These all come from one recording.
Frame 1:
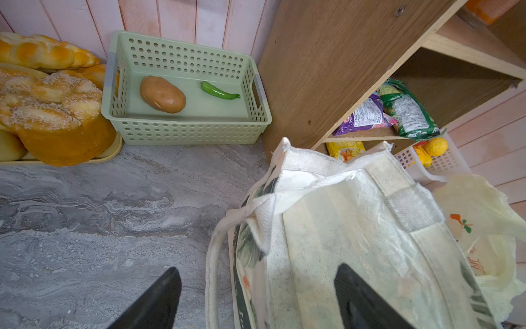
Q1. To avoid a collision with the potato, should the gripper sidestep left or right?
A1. Right.

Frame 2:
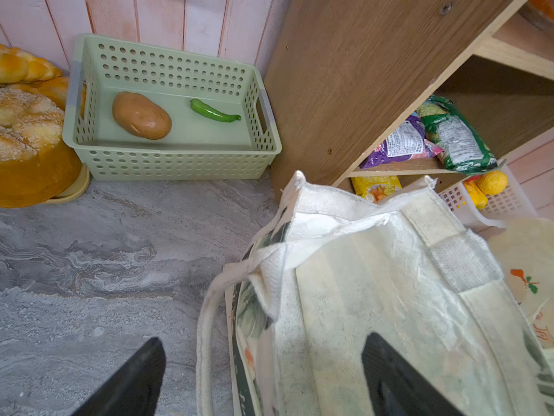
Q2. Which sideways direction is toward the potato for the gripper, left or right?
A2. Left.

